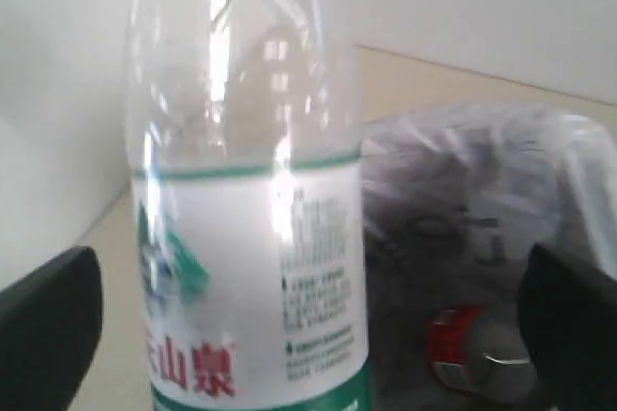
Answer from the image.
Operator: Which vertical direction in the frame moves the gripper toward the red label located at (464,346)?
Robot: Down.
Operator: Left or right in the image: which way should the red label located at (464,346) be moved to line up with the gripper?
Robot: Left.
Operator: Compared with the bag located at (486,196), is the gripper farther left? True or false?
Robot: True.
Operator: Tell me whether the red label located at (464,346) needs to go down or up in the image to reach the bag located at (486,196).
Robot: Up.
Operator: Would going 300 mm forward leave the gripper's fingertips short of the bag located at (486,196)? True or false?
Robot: False.
